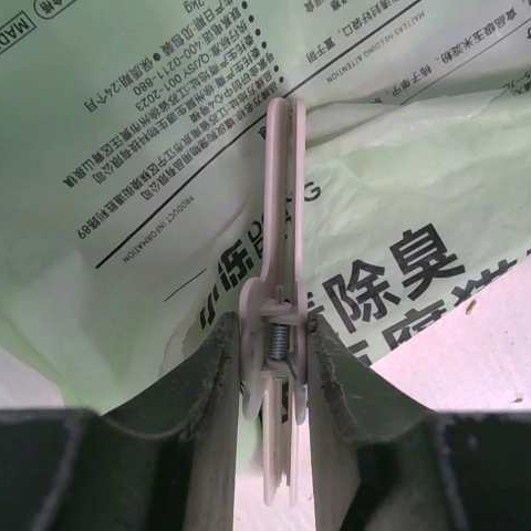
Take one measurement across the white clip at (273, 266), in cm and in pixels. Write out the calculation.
True size: about 14.3 cm
Endpoints: (273, 100), (273, 497)
Apparent size = 497 - 100 = 397 px
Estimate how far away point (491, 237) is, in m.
0.179
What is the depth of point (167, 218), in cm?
14.1
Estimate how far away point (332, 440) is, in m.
0.082
